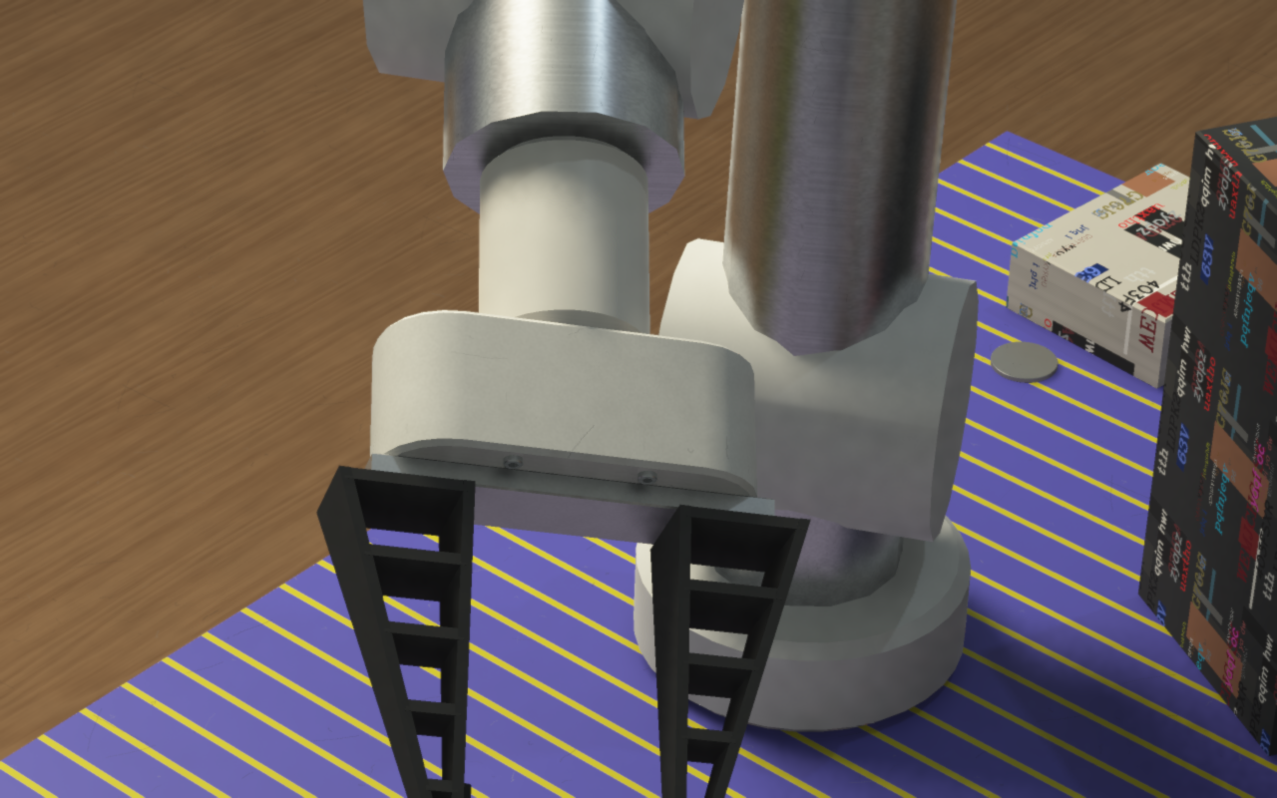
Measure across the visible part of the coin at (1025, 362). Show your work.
Real size ≈ 2.3 cm
Edge pixels: (991, 362), (1057, 362)
Size in the image = 1057 - 991 = 66 px
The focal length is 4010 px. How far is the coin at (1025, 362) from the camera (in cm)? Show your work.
Depth = focal length · real size / size in the image = 4010 · 2.3 / 66 = 139.7 cm
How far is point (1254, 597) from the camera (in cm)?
123.5
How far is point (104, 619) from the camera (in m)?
2.463
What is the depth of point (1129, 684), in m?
1.275
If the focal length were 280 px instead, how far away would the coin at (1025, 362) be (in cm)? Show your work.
Depth = focal length · real size / size in the image = 280 · 2.3 / 66 = 9.8 cm
